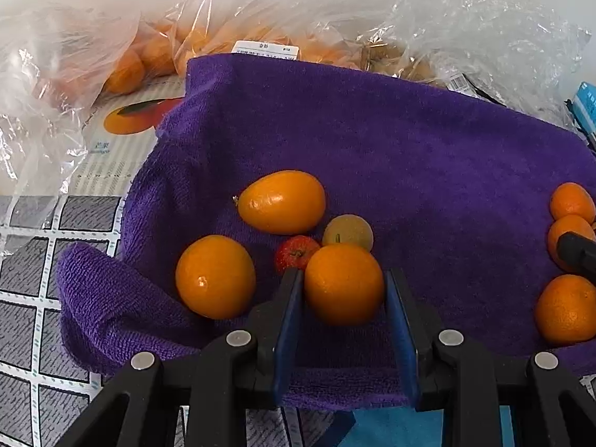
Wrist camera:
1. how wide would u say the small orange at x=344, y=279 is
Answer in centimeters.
2.8 cm
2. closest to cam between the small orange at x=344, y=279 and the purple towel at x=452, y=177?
the small orange
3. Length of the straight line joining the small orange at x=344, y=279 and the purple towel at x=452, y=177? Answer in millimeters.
140 mm
